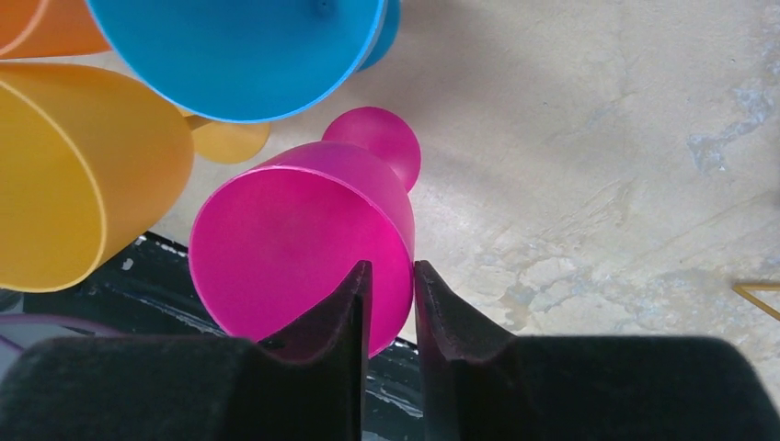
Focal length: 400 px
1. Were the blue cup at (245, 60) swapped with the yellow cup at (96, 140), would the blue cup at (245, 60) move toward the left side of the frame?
yes
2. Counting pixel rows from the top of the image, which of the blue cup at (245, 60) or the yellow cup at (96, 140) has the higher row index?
the yellow cup
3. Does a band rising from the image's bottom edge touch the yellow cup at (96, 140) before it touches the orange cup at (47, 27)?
yes
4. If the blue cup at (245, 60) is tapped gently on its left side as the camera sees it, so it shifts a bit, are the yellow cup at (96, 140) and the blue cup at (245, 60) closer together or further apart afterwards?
further apart
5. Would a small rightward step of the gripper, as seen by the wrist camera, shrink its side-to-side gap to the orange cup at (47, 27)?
no
